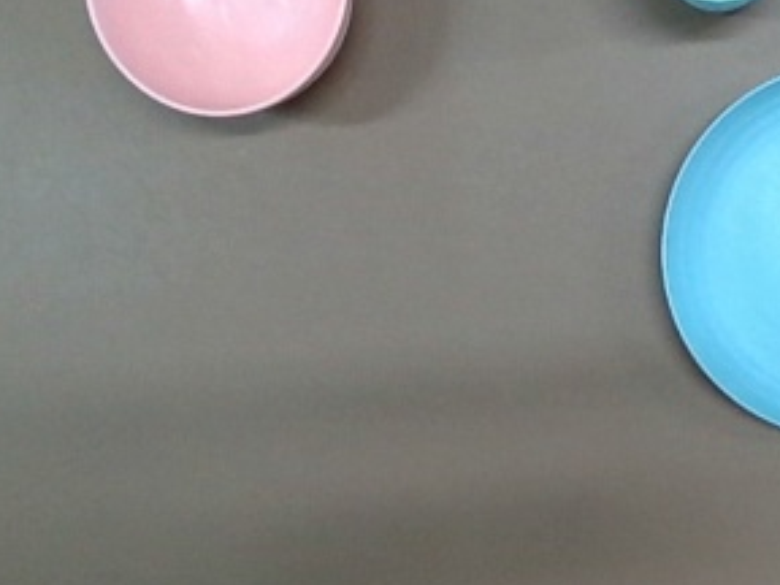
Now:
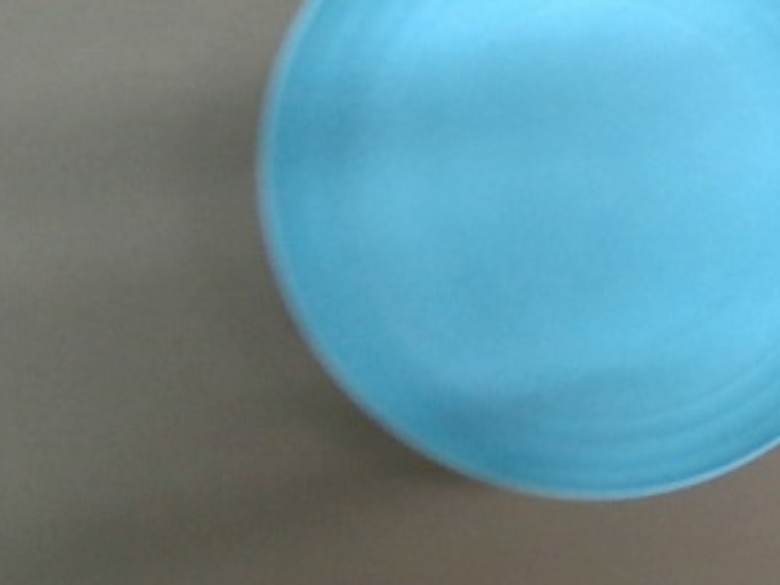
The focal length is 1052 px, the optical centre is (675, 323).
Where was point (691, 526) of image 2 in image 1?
out of view
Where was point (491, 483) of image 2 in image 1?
[756, 430]
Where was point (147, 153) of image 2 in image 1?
[589, 206]
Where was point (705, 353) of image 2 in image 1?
out of view
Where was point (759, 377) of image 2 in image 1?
out of view
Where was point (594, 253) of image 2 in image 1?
out of view
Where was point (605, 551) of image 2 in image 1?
out of view
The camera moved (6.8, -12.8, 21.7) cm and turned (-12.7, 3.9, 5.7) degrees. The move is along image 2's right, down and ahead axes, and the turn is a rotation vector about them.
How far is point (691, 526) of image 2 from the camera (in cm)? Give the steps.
Match in image 1: out of view, so can't triangulate
Depth by eye ≈ 37.5 cm
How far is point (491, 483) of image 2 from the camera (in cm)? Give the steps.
Match in image 1: (756, 430)
Lens distortion: small
With the camera's turn undone = (756, 430) rotated by (12.7, -3.9, -5.7) degrees = (683, 191)
Shift in y = 191 − 483 = -292 px
Pixels from centre = 191 − 323 = -132 px
Depth = (focal length × move down − pixels from centre × move ahead) ÷ shift = (1052 × (-12.8) − (-132) × 21.7) ÷ (-292) = (-13465.6 − (-2864.4)) ÷ (-292) = -10601.2 ÷ (-292) = 36.3 cm
